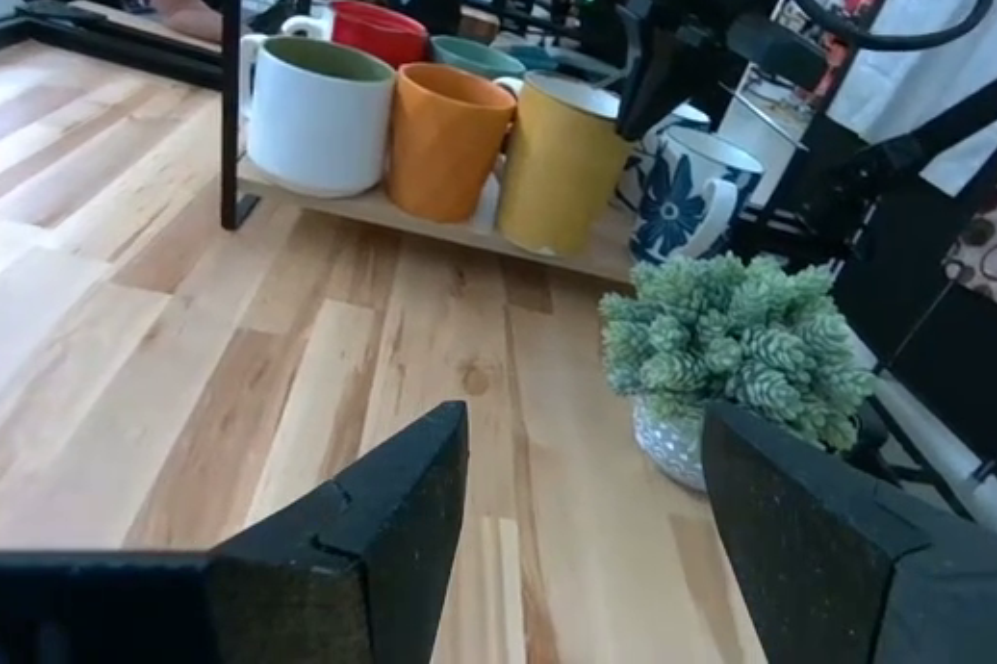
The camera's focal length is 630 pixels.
[request] The blue-flowered mug located at (707, 174) on the left side of the tool? True or false?
[reply] false
[request] To reach the orange mug located at (453, 112), how far do I go left or right, up or down, forward or back?
[reply] It needs 7cm left, 5cm up and 36cm forward.
[request] How much left-right adjustment before the fingers are lined up with the thin wooden tray located at (603, 260)?
[reply] Roughly 4cm right.
[request] In this camera frame, is the yellow mug located at (568, 151) above or below where the gripper is pointing, i.e. should it move up or down?
[reply] Direction: up.
[request] what's the forward distance to the blue-flowered mug located at (707, 174) from the fingertips along the tool axis
[reply] The blue-flowered mug located at (707, 174) is 39cm ahead.
[request] how far till the fingertips are even with the thin wooden tray located at (603, 260)
[reply] It's 42cm.
